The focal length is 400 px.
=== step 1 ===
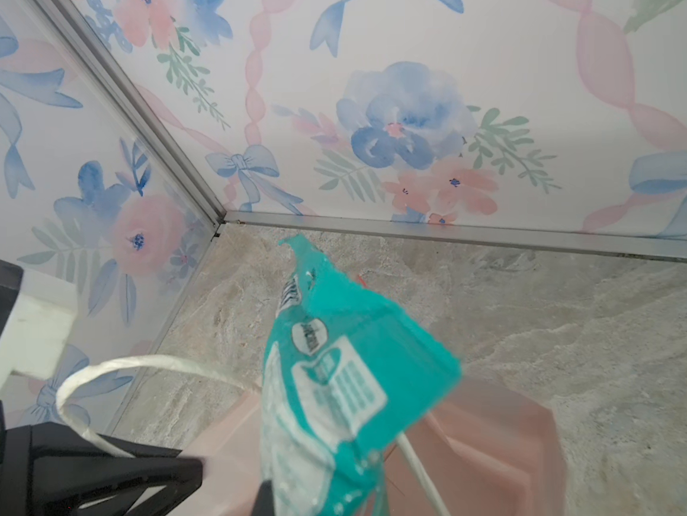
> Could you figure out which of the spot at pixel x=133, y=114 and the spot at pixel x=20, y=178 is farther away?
the spot at pixel x=133, y=114
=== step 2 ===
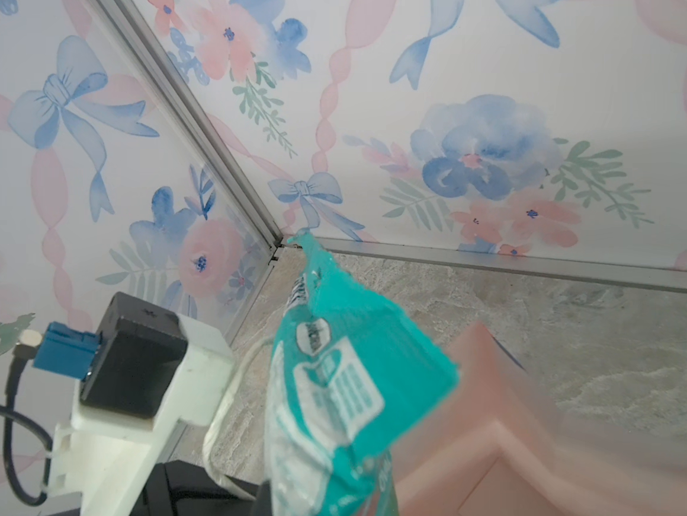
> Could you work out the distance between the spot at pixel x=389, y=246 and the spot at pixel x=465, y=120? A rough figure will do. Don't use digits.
twenty-four centimetres
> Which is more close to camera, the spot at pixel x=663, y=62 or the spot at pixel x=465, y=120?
the spot at pixel x=663, y=62
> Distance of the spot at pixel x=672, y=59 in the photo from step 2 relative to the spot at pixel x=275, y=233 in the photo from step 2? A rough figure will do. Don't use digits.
fifty-nine centimetres
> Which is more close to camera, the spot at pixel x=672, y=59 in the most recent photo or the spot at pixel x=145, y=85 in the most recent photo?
the spot at pixel x=672, y=59 in the most recent photo
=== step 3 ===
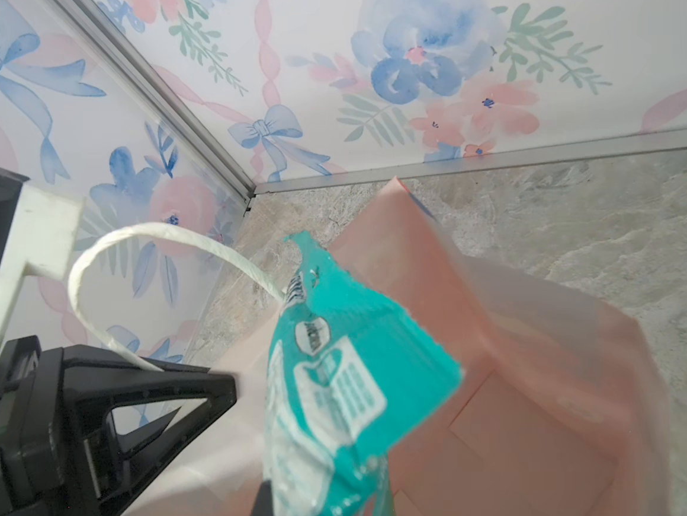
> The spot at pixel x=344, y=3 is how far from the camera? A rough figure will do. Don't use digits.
forty-four centimetres
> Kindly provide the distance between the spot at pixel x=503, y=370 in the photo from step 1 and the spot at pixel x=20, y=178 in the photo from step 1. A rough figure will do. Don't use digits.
sixty-two centimetres
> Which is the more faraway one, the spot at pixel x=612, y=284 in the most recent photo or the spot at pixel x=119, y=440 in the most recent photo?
the spot at pixel x=612, y=284 in the most recent photo
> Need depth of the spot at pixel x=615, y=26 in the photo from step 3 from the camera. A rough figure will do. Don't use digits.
forty centimetres
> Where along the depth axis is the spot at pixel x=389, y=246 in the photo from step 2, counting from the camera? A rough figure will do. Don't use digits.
sixty-six centimetres
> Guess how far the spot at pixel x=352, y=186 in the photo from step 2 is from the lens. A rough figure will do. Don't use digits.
sixty-one centimetres
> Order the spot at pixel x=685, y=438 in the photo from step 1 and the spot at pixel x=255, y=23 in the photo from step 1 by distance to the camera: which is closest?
the spot at pixel x=685, y=438 in the photo from step 1
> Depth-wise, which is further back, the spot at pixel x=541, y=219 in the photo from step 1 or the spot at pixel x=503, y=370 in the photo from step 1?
the spot at pixel x=541, y=219 in the photo from step 1
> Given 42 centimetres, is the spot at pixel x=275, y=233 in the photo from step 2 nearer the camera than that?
nope
